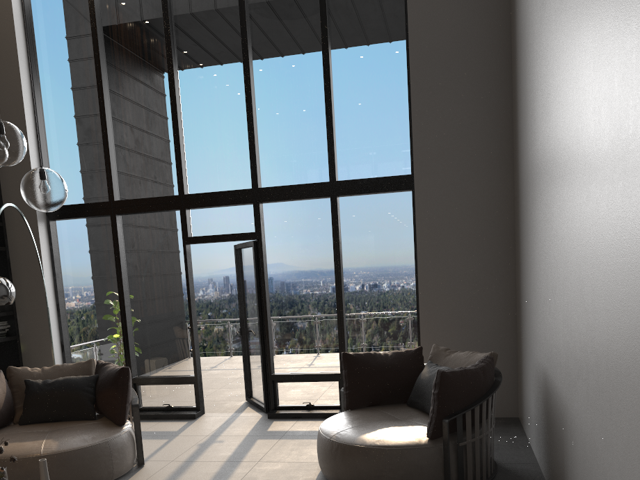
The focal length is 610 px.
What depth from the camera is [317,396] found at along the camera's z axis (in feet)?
21.8

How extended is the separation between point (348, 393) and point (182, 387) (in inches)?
106

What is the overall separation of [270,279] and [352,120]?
1901 millimetres

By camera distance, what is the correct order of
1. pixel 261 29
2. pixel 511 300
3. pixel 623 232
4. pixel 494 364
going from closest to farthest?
1. pixel 623 232
2. pixel 494 364
3. pixel 511 300
4. pixel 261 29

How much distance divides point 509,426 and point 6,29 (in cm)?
686

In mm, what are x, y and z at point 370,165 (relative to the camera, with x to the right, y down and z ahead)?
(532, -770, 6633)

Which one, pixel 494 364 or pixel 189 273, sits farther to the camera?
pixel 189 273

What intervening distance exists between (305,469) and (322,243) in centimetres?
268

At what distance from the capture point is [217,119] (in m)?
7.00

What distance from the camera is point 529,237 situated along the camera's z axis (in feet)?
16.2

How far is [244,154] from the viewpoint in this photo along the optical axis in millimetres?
6926

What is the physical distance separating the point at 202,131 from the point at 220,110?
0.30 m

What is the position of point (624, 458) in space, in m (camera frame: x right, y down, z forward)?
(1.16, 0.82, 2.20)

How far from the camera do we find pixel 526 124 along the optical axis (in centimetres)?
509

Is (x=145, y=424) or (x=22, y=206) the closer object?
(x=145, y=424)

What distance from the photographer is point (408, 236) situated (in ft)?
21.4

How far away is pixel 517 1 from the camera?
5.56m

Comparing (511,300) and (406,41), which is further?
(406,41)

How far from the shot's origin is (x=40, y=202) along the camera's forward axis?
3.34m

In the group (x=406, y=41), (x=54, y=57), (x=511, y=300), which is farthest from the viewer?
(x=54, y=57)

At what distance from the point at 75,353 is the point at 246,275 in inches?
90.7

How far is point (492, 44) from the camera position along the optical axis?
6154 mm

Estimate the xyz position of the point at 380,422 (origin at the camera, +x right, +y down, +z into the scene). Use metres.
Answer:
(0.47, 1.40, 4.54)
